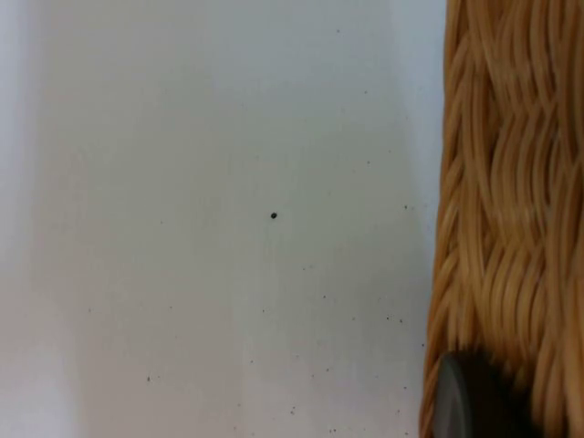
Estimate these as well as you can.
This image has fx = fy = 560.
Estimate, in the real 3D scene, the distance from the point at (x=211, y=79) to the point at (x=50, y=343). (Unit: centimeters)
roughly 10.7 centimeters
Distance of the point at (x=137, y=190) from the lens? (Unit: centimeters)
roughly 19.2 centimeters
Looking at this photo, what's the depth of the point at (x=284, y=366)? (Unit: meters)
roughly 0.210 meters
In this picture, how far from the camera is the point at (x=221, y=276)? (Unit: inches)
roughly 8.0 inches
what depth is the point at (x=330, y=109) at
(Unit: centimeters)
roughly 22.9 centimeters
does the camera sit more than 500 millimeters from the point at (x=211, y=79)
no
